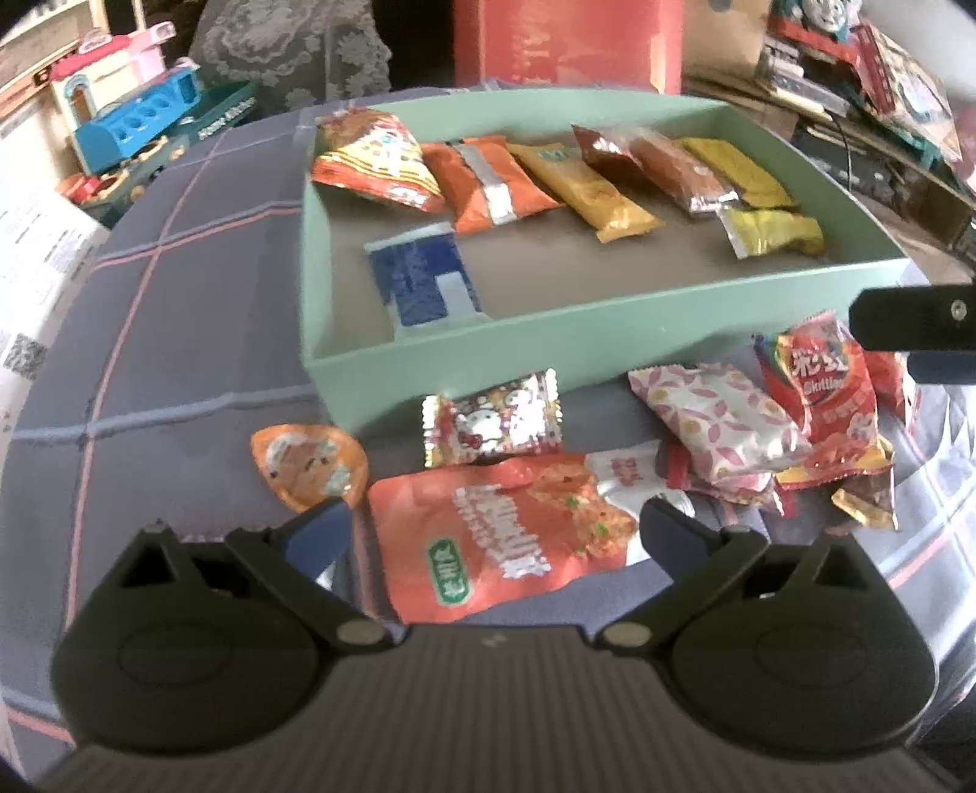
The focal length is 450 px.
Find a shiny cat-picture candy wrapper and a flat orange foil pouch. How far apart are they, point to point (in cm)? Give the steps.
Shiny cat-picture candy wrapper: at (491, 420), depth ≈ 17.2 cm
Flat orange foil pouch: at (488, 543), depth ≈ 15.2 cm
Difference across the image ≈ 4.2 cm
Depth difference = 17.2 - 15.2 = 2.0 cm
Distance = sqrt(difference across the image^2 + depth difference^2) = sqrt(4.2^2 + 2.0^2) = 4.7 cm
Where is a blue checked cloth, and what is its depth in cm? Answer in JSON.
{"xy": [183, 365], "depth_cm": 20.6}
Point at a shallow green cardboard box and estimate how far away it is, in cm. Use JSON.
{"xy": [464, 359], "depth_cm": 16.2}
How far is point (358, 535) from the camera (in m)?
0.163
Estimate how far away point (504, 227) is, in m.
0.264
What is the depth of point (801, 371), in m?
0.182
